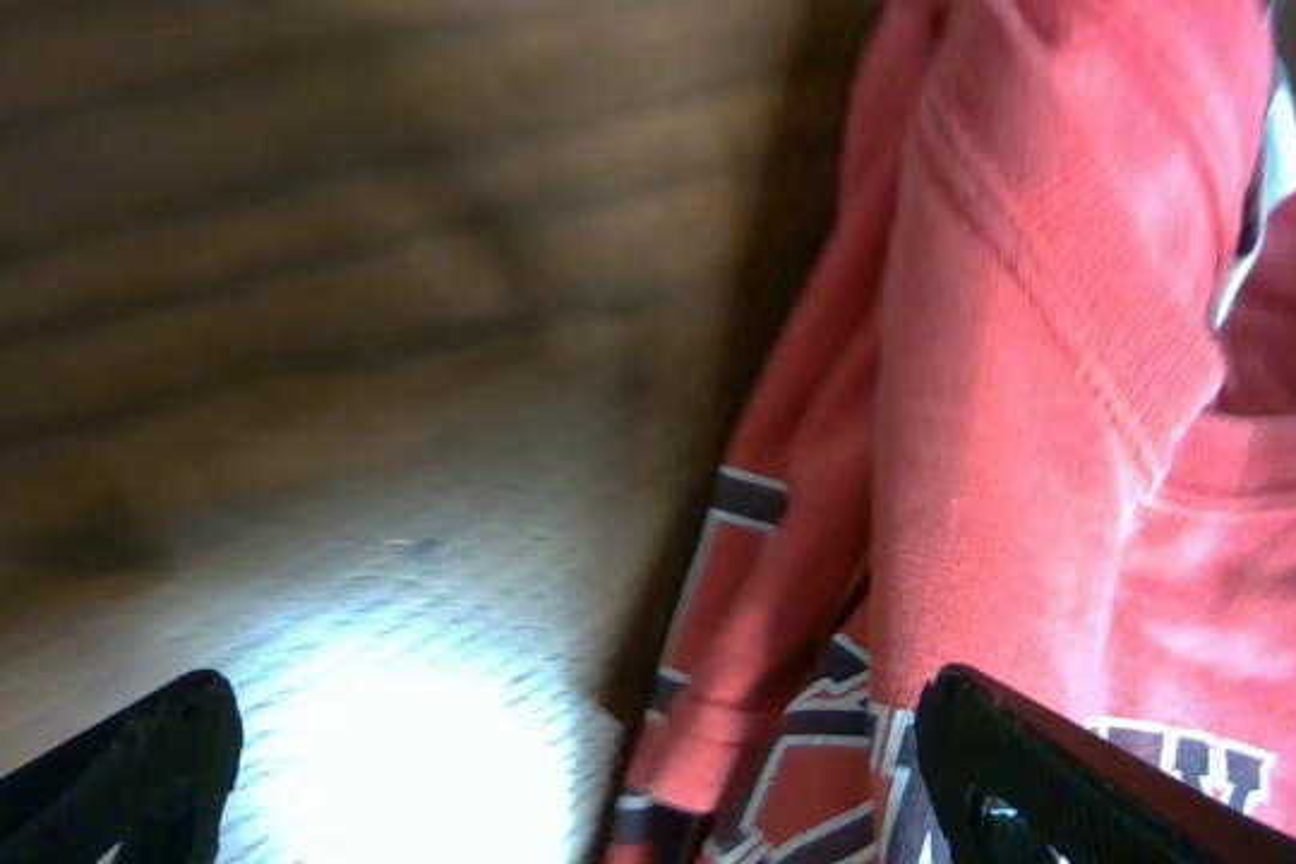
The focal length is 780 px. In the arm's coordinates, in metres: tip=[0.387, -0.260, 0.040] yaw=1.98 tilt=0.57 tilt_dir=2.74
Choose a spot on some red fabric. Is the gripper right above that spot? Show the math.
Red fabric: pixel (1042, 457)
Where the gripper would land: (464, 606)
Offset right in the image ≈ 0.079 m
Offset up in the image ≈ 0.028 m
Image right, in the arm's axes = (cos(yaw), sin(yaw)) = (cos(1.98), sin(1.98)) = (-0.398, 0.917)
Image up, in the arm's axes = (-sin(yaw), cos(yaw)) = (-0.917, -0.398)
Move = offset right * image right + offset up * image up = 0.079 * (-0.398, 0.917) + 0.028 * (-0.917, -0.398) = (-0.057, 0.061) m
Goal = tip + move = (0.387, -0.260) + (-0.057, 0.061) = (0.330, -0.199) m
Length of the move = sqrt((-0.057)^2 + 0.061^2) = 0.083 m
Lined up (within 0.02 m)? 0.083 >= 0.02, so no
